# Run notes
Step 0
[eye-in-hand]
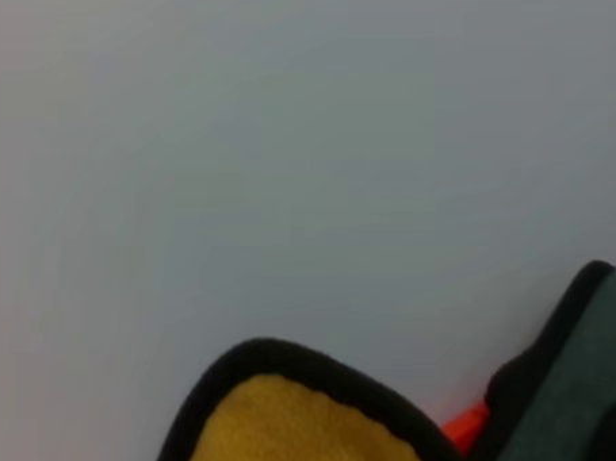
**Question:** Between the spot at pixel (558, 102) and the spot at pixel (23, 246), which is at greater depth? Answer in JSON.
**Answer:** {"estimate": "spot at pixel (558, 102)"}

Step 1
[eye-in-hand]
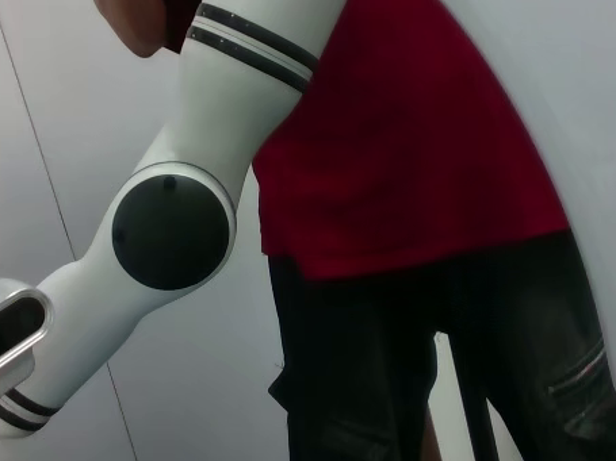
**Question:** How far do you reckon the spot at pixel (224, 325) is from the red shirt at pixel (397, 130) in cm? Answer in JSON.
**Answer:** {"estimate_cm": 57.0}

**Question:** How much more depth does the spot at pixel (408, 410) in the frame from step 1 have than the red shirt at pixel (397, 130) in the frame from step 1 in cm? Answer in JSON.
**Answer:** {"estimate_cm": 18.8}

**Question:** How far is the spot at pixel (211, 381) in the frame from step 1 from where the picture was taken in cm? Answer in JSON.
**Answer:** {"estimate_cm": 130.8}

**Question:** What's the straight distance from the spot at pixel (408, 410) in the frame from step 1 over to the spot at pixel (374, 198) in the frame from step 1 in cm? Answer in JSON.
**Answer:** {"estimate_cm": 30.6}

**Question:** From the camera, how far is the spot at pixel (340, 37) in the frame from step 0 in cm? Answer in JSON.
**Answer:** {"estimate_cm": 28.8}

